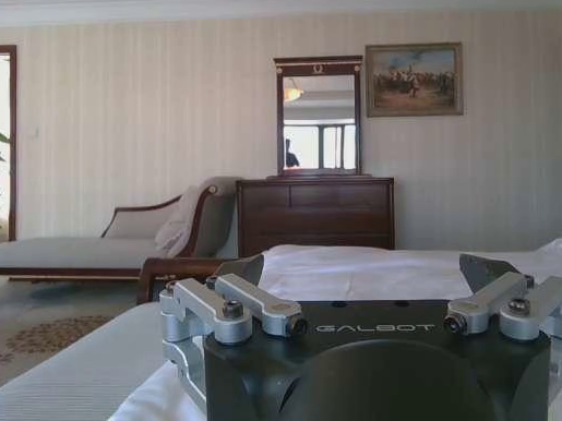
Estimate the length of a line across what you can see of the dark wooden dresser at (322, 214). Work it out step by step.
Physical size ≈ 111.5 cm
Edges: (238, 216), (392, 213)
Size in pixels = √((392 − 238)² + (216 − 213)²) = 154 px
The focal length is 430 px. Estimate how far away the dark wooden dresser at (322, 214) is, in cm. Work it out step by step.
Distance from the camera = focal length × physical size / size in pixels = 430 × 111.5 / 154 = 311.3 cm
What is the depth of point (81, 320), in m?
2.646
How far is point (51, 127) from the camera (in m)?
3.689
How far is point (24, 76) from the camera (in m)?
3.712
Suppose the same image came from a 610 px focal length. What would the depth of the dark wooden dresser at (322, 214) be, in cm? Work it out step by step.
Distance from the camera = focal length × physical size / size in pixels = 610 × 111.5 / 154 = 441.7 cm
